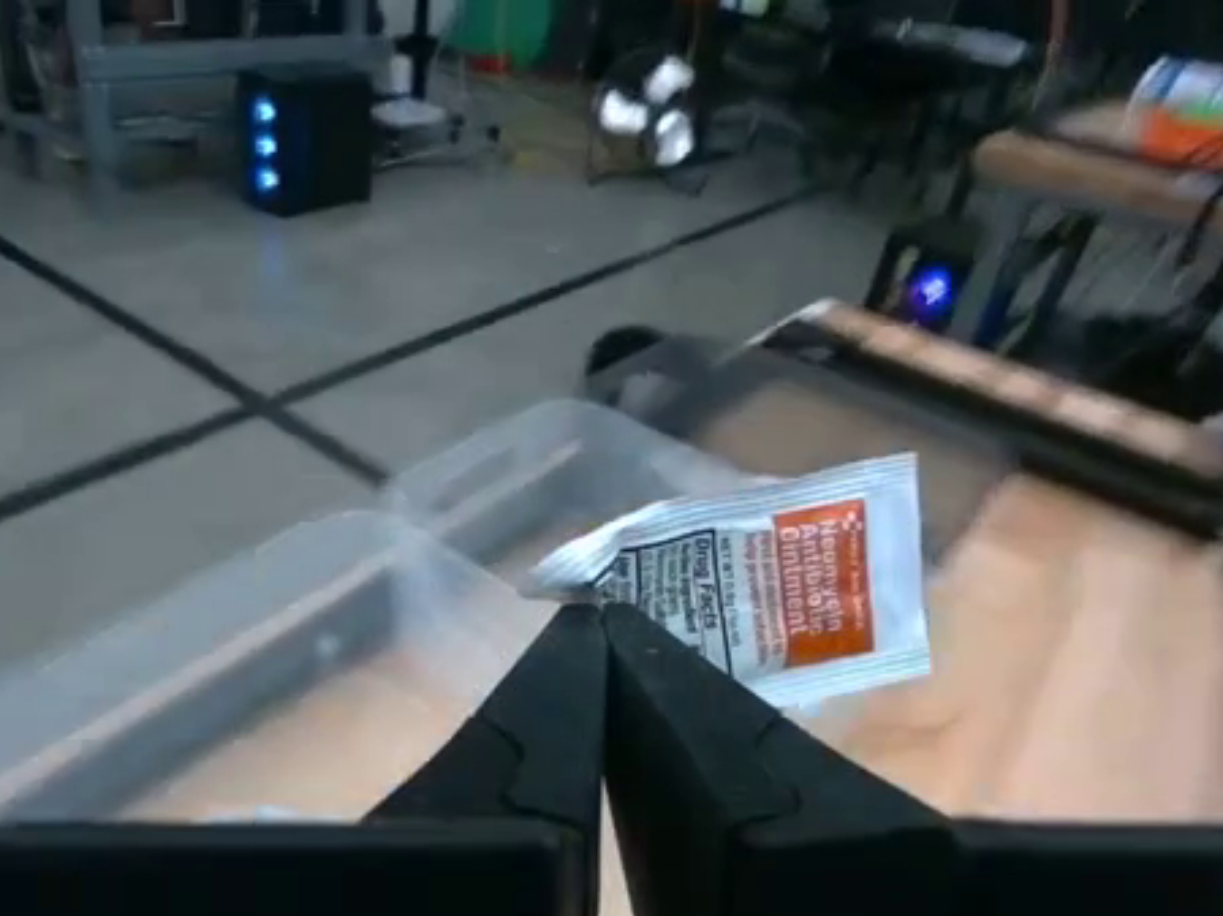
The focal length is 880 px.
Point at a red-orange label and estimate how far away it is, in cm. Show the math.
Location: (822, 531)
Edge pixels: (817, 507), (831, 658)
Size in the image = √((831 - 817)² + (658 - 507)²) = 152 px
Actual size ≈ 2.3 cm
Depth = focal length · actual size / size in the image = 880 · 2.3 / 152 = 13.3 cm
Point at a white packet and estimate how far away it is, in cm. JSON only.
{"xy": [773, 569], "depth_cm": 13.1}
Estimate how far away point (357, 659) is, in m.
0.382
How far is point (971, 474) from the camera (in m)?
0.576
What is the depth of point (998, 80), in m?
3.608
